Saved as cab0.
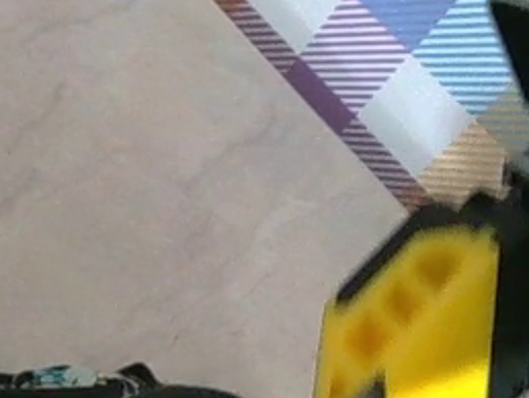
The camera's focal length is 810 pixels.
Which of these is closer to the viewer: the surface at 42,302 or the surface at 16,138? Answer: It's the surface at 42,302.
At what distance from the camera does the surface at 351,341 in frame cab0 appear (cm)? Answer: It's about 18.8 centimetres away.
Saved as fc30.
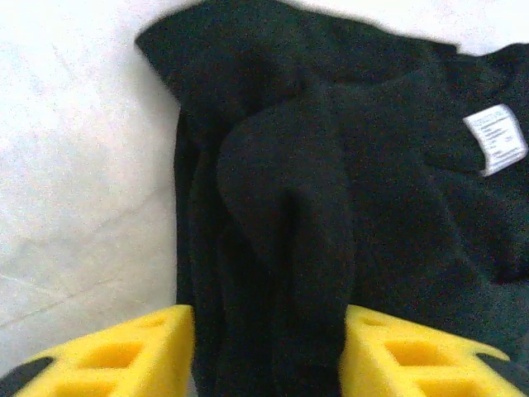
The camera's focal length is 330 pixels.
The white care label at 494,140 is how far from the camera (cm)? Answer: Around 14.1 centimetres.
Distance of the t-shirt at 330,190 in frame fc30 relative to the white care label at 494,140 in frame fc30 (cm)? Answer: 11.0 centimetres or so.
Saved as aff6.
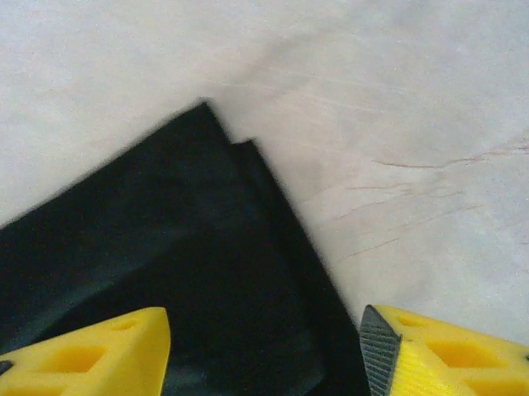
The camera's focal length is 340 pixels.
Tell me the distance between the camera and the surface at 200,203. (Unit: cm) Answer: The camera is 15.5 centimetres from the surface at 200,203.
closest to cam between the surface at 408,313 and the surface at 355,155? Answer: The surface at 408,313, I think.
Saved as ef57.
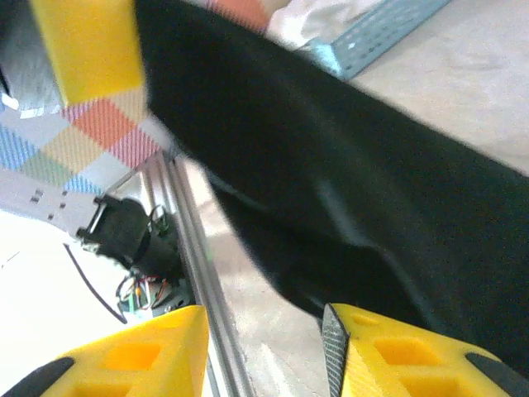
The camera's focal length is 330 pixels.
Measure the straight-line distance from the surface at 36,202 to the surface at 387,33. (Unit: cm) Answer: Just about 55.3 centimetres.
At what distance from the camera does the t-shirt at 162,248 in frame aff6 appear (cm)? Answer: 15.6 centimetres.
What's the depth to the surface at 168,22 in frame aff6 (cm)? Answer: 15.4 centimetres, roughly.
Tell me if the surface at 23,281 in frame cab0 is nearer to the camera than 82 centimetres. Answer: yes
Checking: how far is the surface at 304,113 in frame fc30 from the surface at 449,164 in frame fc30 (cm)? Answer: roughly 7.5 centimetres
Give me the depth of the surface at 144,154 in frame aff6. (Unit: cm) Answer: The camera is 15.6 centimetres from the surface at 144,154 in frame aff6.
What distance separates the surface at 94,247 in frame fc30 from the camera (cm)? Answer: I'd estimate 9.3 centimetres.
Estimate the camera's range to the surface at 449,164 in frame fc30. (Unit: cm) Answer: The camera is 12.7 centimetres from the surface at 449,164 in frame fc30.
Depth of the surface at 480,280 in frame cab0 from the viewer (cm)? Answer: Looks like 18.5 centimetres.
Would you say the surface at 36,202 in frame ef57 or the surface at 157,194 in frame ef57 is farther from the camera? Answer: The surface at 157,194 in frame ef57 is the farther one.
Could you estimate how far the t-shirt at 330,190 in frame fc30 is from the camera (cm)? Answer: Somewhere near 7.8 centimetres.
